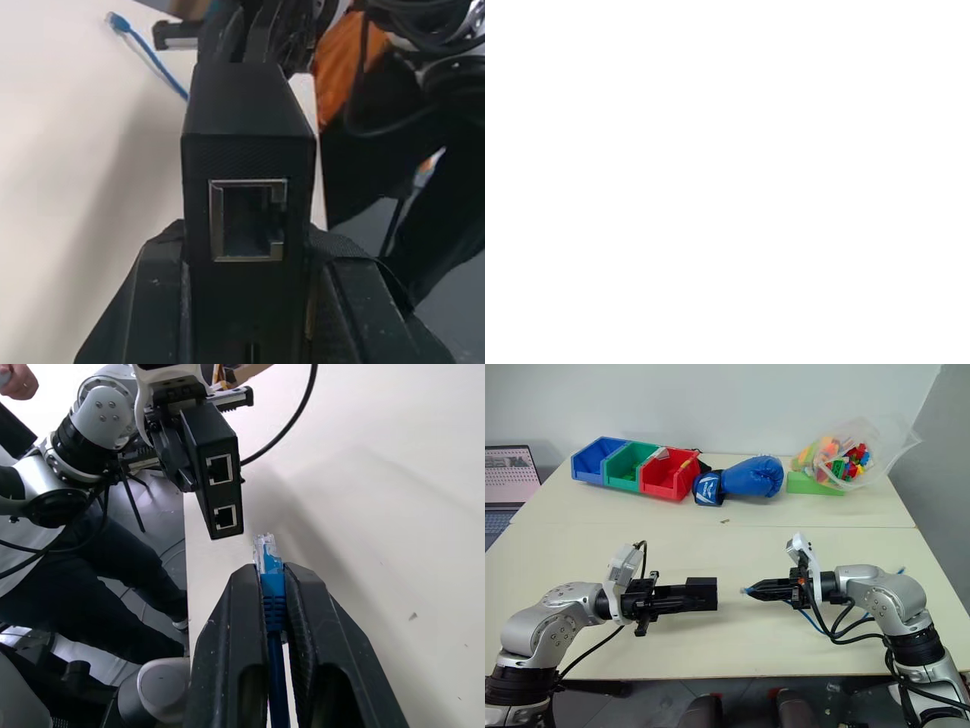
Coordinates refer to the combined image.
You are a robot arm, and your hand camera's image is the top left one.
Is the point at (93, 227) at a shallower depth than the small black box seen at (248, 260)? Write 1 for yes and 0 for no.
0
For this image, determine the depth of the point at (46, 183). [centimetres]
29.9
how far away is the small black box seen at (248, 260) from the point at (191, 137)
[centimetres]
2.1
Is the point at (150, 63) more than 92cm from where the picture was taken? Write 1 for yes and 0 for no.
0
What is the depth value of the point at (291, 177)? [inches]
3.0
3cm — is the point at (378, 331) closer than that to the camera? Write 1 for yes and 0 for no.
0
